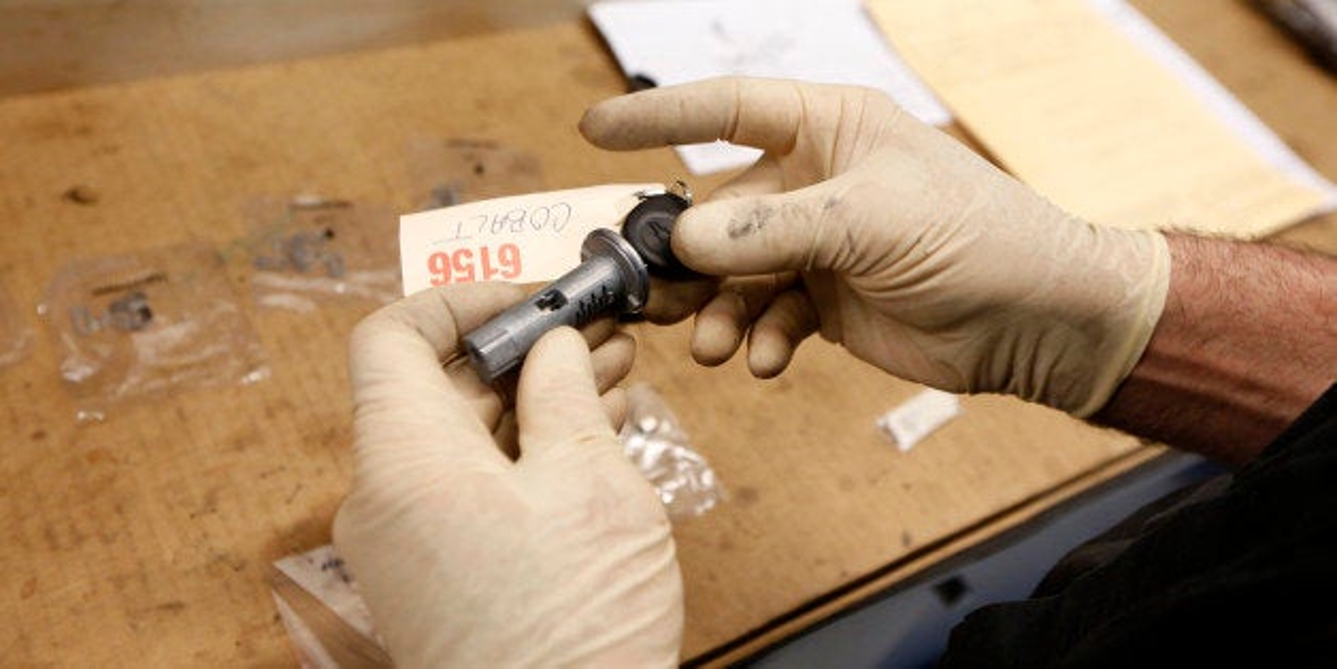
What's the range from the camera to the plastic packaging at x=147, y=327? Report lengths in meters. 0.468 m
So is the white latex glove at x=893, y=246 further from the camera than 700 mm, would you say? no
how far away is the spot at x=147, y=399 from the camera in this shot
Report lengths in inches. 17.8 in
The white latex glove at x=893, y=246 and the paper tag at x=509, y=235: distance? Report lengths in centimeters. 13.0 cm
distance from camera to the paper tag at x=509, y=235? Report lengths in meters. 0.421 m
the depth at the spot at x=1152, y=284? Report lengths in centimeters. 42.0 cm
